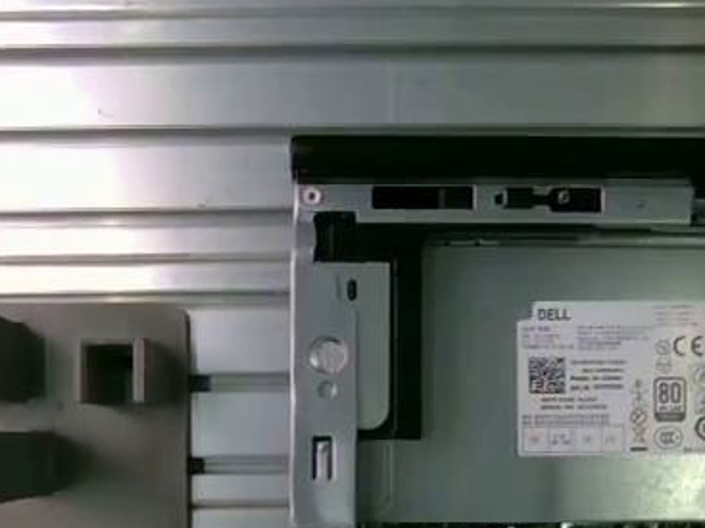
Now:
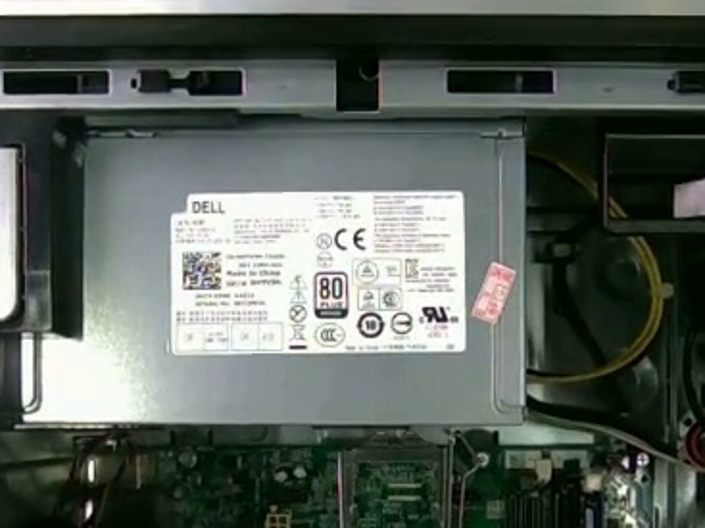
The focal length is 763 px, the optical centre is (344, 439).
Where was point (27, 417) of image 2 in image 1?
[378, 517]
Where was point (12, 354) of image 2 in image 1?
[367, 456]
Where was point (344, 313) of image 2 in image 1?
[682, 417]
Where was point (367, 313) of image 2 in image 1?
[704, 417]
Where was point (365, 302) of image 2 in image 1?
[702, 406]
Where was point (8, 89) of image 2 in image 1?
[376, 203]
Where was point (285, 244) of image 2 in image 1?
[626, 351]
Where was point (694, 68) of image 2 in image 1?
out of view
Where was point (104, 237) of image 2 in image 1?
[453, 342]
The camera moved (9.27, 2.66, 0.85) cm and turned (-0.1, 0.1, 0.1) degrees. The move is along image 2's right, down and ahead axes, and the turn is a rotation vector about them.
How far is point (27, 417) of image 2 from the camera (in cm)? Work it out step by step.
In image 1: (378, 517)
Lens distortion: small
Without the rotation = (378, 517) rotated by (0.1, -0.1, -0.1) degrees = (377, 516)
Shift in x = 377 − 27 = 350 px
Pixels from centre = 377 − 344 = 33 px
Depth = (focal length × move right − pixels from centre × move ahead) / shift = (763 × 9.27 − 33 × 0.85) / 350 = (7073.01 − 28.05) / 350 = 7044.96 / 350 = 20.1 cm
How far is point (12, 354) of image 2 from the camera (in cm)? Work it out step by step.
In image 1: (367, 456)
Lens distortion: small
Without the rotation = (367, 456) rotated by (0.1, -0.1, -0.1) degrees = (366, 455)
Shift in x = 366 − 12 = 354 px
Pixels from centre = 366 − 344 = 22 px
Depth = (focal length × move right − pixels from centre × move ahead) / shift = (763 × 9.27 − 22 × 0.85) / 354 = (7073.01 − 18.7) / 354 = 7054.31 / 354 = 19.9 cm
